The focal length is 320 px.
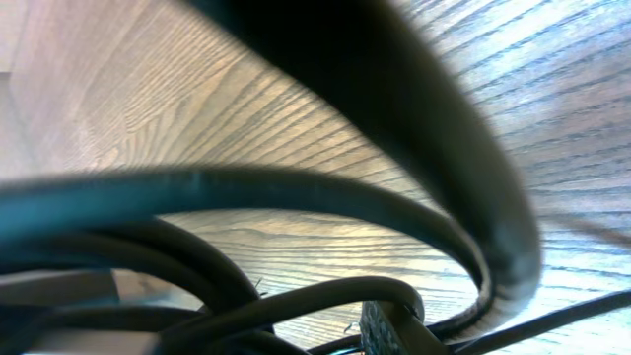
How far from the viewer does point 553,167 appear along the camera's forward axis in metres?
0.13

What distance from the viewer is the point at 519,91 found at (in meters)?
0.13

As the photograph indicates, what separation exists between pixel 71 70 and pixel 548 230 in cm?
55.8

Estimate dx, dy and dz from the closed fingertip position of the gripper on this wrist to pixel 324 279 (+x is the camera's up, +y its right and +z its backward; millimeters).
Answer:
(-41, 9, -139)

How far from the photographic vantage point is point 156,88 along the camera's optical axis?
312 mm

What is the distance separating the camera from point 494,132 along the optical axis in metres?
0.14

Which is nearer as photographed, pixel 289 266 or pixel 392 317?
pixel 392 317

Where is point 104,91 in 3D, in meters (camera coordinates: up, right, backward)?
(0.104, -0.257, -0.390)

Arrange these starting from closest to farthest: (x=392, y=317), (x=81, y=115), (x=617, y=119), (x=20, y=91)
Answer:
1. (x=392, y=317)
2. (x=617, y=119)
3. (x=81, y=115)
4. (x=20, y=91)

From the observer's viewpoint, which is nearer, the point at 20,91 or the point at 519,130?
the point at 519,130

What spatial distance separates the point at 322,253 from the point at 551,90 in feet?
0.53

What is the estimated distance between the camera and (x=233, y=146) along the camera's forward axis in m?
0.26

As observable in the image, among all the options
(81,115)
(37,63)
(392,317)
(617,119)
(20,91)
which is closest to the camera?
(392,317)

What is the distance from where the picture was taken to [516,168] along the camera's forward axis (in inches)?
5.58

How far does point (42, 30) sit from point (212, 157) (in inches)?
16.22

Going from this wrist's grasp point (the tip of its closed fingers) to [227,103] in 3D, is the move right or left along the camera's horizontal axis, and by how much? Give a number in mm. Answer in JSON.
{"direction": "left", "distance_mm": 67}

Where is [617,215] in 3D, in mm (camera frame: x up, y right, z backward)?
(-16, 120, -124)

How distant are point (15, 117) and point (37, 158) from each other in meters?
0.12

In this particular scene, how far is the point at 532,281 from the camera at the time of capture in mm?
149

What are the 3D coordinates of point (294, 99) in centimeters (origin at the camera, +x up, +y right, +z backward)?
(5.0, -1.2, -20.9)

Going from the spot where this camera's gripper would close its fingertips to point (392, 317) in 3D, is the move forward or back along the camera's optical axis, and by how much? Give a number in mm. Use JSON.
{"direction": "back", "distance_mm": 26}

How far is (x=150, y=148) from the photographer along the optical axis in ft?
1.16

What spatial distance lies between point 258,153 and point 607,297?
21.0cm

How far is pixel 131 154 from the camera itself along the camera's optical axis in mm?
388

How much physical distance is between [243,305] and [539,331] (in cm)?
15.3

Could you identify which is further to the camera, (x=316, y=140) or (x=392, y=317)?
(x=316, y=140)

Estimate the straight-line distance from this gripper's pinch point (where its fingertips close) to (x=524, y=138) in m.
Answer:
0.11
